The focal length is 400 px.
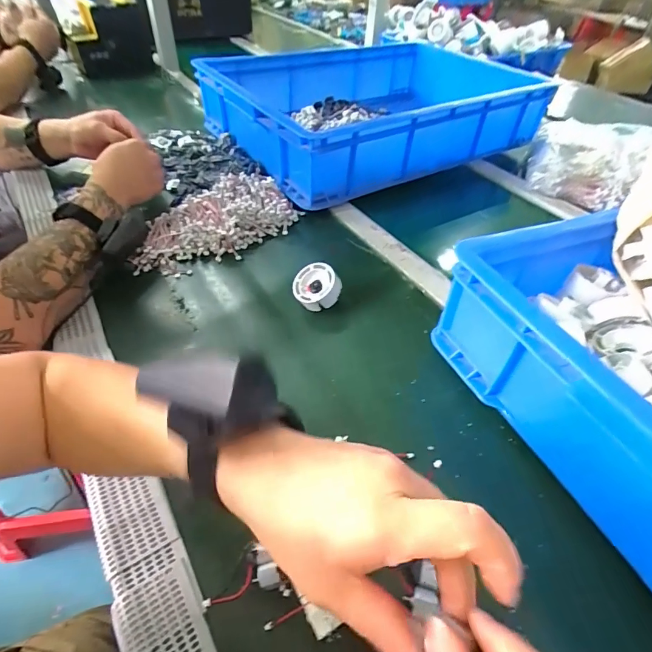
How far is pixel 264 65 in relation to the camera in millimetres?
784

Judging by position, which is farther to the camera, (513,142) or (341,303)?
(513,142)

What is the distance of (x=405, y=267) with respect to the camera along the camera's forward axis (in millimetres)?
546

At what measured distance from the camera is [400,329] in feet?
1.535

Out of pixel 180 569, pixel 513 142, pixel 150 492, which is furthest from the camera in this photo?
pixel 513 142

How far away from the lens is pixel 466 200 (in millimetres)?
768

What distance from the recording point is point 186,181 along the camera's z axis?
67.3cm

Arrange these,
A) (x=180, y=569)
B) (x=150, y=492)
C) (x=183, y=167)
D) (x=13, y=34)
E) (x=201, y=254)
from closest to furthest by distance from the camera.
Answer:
(x=180, y=569) < (x=150, y=492) < (x=201, y=254) < (x=183, y=167) < (x=13, y=34)

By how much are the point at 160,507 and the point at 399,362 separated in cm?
26.6

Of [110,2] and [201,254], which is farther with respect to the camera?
[110,2]

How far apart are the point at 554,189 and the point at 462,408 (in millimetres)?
499

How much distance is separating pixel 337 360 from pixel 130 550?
251 millimetres

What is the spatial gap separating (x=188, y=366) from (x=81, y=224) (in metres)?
0.403

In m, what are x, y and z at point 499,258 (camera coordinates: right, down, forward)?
(0.163, -0.063, 0.373)

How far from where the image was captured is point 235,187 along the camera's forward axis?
23.21 inches

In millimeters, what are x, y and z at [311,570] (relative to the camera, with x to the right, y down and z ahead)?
(-6, 100, 162)

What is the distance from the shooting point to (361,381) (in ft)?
1.386

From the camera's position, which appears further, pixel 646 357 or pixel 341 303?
pixel 341 303

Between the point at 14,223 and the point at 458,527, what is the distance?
115.2 centimetres

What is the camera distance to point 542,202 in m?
0.706

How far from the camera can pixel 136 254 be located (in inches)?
21.91

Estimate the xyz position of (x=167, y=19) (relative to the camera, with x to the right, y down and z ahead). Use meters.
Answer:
(-0.445, -0.863, 1.122)

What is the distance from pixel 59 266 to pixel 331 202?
1.244 feet
